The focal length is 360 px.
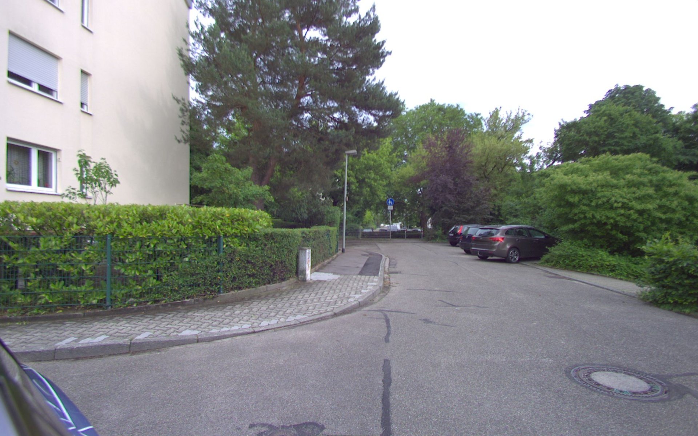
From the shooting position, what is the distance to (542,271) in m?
12.0

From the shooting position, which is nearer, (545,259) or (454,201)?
(545,259)

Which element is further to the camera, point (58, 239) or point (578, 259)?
point (578, 259)

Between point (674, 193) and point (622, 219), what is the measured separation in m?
1.95

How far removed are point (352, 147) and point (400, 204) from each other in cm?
3319

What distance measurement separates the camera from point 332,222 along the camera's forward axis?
15654 millimetres

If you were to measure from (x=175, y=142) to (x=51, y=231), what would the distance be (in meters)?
12.2

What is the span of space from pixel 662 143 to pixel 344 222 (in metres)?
25.2

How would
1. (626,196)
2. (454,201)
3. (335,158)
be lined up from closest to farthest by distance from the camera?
(626,196)
(335,158)
(454,201)

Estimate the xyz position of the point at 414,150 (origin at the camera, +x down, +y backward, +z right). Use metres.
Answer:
(-8.22, -46.00, 8.94)

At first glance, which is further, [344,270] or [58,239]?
[344,270]

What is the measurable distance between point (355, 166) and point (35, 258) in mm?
22952

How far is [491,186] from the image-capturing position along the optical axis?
30978 mm

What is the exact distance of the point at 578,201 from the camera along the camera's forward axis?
12766mm

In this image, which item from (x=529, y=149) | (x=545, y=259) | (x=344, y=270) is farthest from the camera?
(x=529, y=149)

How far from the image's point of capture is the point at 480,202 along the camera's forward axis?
27490 mm

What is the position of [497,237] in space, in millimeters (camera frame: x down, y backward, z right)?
(813, -14396, 6127)

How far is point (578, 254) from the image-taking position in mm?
12967

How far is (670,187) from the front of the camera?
12.2 metres

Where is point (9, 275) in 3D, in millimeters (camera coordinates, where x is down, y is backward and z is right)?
(876, -5553, -5108)

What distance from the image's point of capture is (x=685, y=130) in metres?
30.2

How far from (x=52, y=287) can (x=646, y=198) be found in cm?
1661

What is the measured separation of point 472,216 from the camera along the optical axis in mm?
27481
